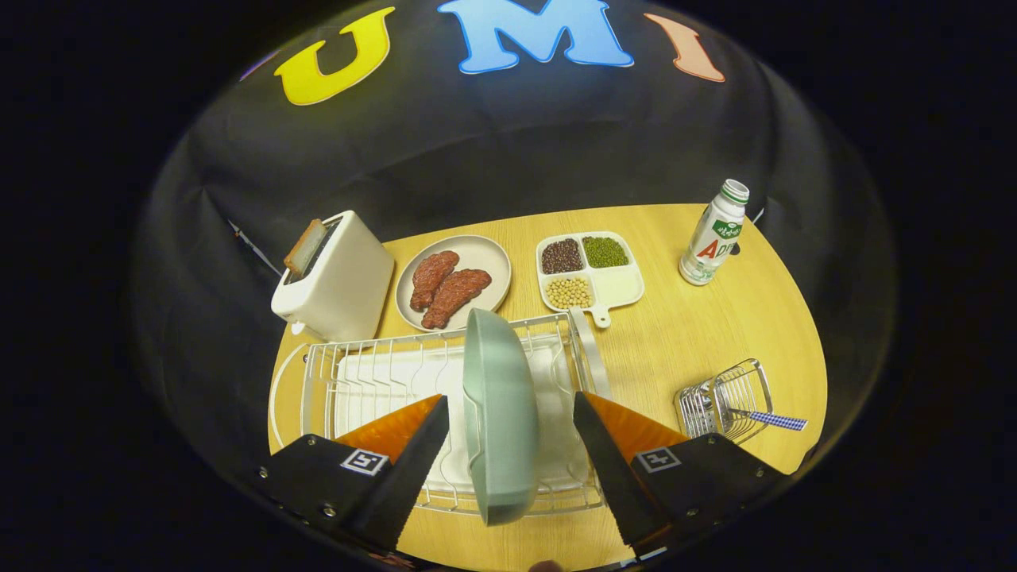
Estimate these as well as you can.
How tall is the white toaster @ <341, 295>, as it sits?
165 mm

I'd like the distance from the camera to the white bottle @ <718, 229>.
246 mm

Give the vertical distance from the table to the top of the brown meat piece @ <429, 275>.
25 mm

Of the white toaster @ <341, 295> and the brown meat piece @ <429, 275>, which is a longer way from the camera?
the brown meat piece

